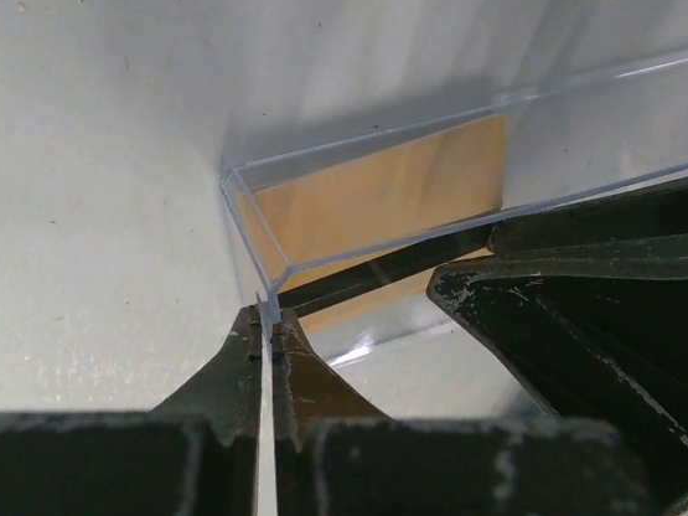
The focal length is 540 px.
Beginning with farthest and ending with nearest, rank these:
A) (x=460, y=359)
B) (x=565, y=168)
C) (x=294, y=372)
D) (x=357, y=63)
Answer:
(x=460, y=359) → (x=565, y=168) → (x=357, y=63) → (x=294, y=372)

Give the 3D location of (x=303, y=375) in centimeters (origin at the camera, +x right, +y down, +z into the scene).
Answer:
(-0.8, 2.1, 9.8)

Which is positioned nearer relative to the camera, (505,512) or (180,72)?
(505,512)

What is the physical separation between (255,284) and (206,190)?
0.127 ft

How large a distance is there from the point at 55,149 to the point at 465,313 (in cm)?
12.5

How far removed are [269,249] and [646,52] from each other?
147 millimetres

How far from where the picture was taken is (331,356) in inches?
8.34

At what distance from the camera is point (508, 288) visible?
0.495ft

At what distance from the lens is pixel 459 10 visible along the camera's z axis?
0.529 feet

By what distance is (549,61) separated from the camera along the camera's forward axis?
0.599 feet

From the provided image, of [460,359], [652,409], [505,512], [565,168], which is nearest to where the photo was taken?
[505,512]

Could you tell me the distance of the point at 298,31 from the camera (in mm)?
146

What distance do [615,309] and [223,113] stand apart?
0.112 metres

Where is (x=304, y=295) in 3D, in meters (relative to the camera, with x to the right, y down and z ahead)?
(-0.013, 0.012, 0.175)

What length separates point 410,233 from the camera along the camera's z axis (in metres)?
0.182

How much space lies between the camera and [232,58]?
142mm

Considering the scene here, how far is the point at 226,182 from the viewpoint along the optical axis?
15.8 centimetres

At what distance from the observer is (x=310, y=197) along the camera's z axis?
16.6 cm

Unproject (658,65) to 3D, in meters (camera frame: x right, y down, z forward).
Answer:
(0.110, -0.068, 0.201)

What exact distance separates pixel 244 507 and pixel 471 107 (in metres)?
0.155

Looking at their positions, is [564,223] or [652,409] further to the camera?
[564,223]

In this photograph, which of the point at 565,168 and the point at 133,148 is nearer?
the point at 133,148

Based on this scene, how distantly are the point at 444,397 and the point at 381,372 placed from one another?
0.136ft
